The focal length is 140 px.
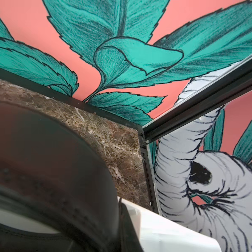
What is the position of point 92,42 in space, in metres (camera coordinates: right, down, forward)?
(-0.047, -0.107, 0.191)

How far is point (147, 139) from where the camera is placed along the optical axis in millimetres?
365

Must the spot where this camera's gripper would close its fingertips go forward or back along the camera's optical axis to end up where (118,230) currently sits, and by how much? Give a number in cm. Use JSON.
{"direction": "back", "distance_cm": 2.7}

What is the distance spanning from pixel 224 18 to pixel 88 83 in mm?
200

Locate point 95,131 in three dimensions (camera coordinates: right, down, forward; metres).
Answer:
(-0.053, 0.008, 0.231)

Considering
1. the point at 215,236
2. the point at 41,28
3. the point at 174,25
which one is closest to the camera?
the point at 41,28

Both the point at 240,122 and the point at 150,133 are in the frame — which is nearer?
the point at 240,122

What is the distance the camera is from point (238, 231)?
22.8 cm

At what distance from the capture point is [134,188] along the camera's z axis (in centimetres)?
23.5

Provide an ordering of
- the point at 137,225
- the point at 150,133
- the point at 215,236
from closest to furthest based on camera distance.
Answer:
1. the point at 137,225
2. the point at 215,236
3. the point at 150,133

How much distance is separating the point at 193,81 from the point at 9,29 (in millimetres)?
291

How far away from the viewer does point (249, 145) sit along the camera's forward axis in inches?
9.77

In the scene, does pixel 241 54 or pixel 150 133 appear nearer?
pixel 241 54

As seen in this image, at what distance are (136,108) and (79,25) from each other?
0.19 metres

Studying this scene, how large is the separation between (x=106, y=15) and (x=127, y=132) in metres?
0.18

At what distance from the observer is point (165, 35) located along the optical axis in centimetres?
20.4

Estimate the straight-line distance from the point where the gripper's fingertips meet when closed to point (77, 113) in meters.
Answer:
0.16

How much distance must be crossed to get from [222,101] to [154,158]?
6.89 inches

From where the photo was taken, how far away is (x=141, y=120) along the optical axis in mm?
354

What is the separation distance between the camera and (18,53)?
18.2cm

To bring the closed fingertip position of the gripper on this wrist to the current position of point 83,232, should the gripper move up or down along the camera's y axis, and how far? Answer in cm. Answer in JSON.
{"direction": "up", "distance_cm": 1.6}

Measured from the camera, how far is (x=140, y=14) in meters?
0.18

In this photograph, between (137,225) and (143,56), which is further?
(143,56)

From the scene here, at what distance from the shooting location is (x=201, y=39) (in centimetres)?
21.8

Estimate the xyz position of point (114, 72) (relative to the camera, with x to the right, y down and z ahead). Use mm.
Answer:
(-21, -82, 236)

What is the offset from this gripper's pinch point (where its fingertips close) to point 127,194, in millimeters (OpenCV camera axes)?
(16, 47, 128)

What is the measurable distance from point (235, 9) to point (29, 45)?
0.863 ft
